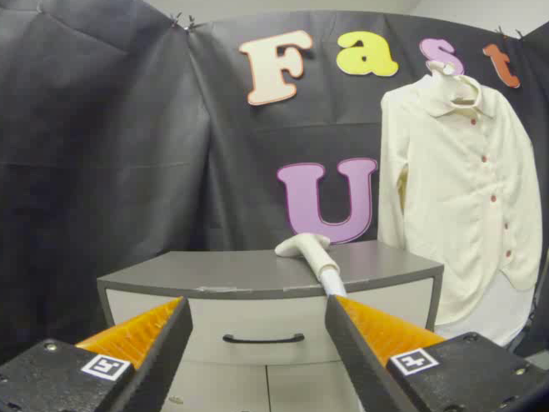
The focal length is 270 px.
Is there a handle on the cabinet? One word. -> Yes
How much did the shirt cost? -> The photo can't show what the shirt cost.
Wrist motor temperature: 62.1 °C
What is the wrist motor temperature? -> 62.1 °C
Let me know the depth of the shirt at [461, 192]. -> Depth: 46.9 centimetres.
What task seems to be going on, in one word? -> Steaming
